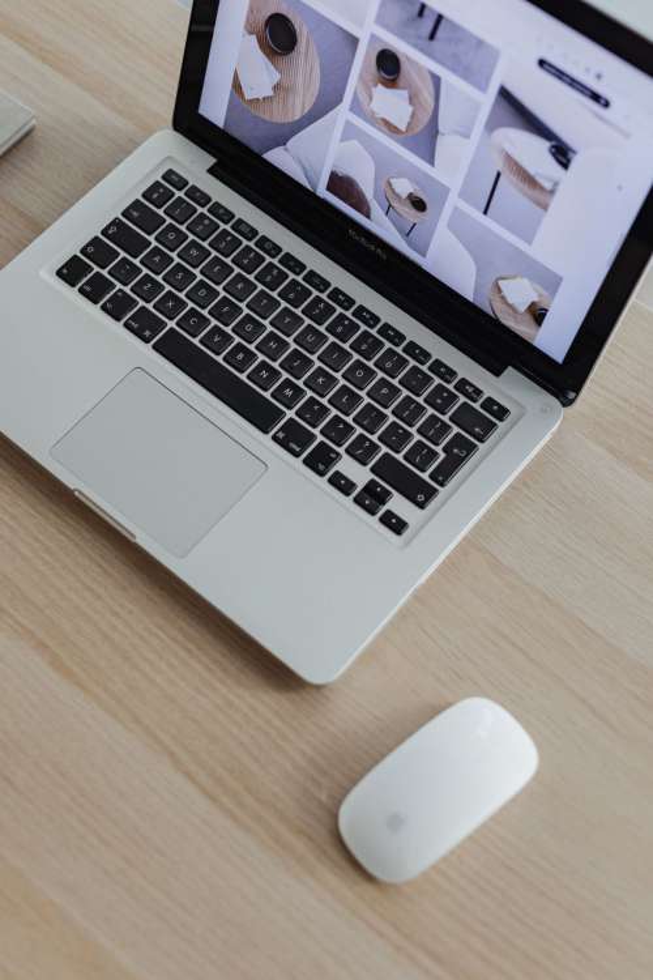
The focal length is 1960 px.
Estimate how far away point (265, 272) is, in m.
1.182
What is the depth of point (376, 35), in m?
1.104
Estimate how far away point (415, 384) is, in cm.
115.3
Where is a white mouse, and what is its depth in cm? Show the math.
Location: (435, 789)
Edge pixels: (354, 855), (516, 721)
Span in the image = sqrt((516 - 354)**2 + (855 - 721)**2) = 210 px
True span ~ 11.2 cm
Depth = focal length * true span / span in the image = 1960 * 11.2 / 210 = 104.5 cm
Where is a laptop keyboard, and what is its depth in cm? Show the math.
Location: (284, 350)
Edge pixels: (107, 225), (460, 472)
Span in the image = sqrt((460 - 107)**2 + (472 - 225)**2) = 431 px
True span ~ 25.5 cm
Depth = focal length * true span / span in the image = 1960 * 25.5 / 431 = 116.0 cm
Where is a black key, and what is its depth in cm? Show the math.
Location: (220, 380)
Edge pixels: (161, 337), (277, 424)
Span in the image = sqrt((277 - 161)**2 + (424 - 337)**2) = 145 px
True span ~ 8.5 cm
Depth = focal length * true span / span in the image = 1960 * 8.5 / 145 = 114.9 cm
